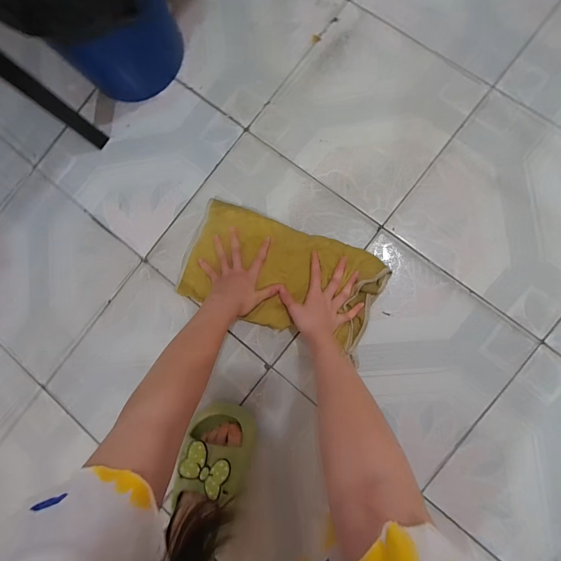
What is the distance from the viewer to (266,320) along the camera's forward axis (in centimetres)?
52.4

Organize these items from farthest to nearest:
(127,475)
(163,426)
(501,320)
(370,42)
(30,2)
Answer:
(370,42) → (501,320) → (30,2) → (163,426) → (127,475)

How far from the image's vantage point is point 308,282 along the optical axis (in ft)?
1.74

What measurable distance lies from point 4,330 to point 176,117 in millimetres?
517

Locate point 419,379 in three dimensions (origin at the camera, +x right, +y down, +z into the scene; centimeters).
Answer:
(22.6, 16.0, 51.8)

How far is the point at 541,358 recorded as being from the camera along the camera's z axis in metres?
0.50

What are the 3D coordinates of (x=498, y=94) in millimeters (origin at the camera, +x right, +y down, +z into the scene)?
(369, -315, 541)

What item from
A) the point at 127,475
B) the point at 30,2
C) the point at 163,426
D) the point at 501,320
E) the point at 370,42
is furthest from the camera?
the point at 370,42

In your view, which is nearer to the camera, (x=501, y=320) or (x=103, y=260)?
(x=501, y=320)

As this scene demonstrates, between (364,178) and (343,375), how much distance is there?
358mm

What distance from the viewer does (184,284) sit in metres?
0.56

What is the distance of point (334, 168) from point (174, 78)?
1.166 feet

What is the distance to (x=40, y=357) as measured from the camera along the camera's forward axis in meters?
0.60

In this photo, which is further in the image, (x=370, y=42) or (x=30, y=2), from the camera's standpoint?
(x=370, y=42)

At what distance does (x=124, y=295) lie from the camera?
0.59 m

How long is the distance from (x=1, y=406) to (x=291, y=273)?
0.60 meters

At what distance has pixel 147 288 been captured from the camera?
0.58 metres

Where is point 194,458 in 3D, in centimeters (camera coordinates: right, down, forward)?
(-12.9, 26.6, 47.7)

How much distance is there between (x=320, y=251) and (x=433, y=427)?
338mm

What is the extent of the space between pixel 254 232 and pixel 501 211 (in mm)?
413

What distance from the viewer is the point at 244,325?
553mm

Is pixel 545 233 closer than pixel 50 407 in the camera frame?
Yes

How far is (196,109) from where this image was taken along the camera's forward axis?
0.60m
